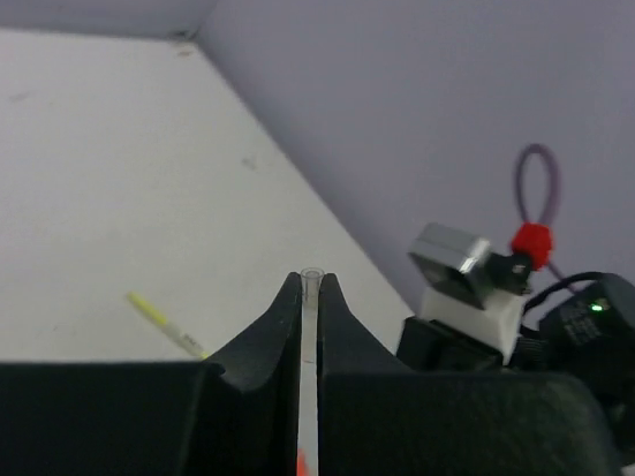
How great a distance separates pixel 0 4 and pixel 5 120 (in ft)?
0.592

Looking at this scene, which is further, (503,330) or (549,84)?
(549,84)

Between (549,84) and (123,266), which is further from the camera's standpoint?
(549,84)

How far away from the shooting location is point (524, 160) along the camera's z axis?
24.94 inches

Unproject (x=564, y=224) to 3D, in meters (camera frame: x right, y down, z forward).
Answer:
(0.357, -0.020, 0.633)

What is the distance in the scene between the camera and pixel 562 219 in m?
0.631

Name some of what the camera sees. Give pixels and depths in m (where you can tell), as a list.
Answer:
- yellow pen (164,322): 0.445 m
- thin clear tube (311,281)

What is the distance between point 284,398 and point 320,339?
34mm

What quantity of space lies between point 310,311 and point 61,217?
1.355 ft

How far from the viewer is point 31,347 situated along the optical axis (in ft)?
1.189

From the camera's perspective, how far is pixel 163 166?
0.571 metres

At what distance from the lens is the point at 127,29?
27.45 inches

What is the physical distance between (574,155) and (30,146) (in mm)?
662

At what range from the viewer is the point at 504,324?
0.235 metres

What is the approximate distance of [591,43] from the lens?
551 mm

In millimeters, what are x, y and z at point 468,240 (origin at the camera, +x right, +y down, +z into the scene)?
(79, 1, 233)

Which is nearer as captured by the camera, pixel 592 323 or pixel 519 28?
pixel 592 323

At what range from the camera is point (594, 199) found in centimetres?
60.5
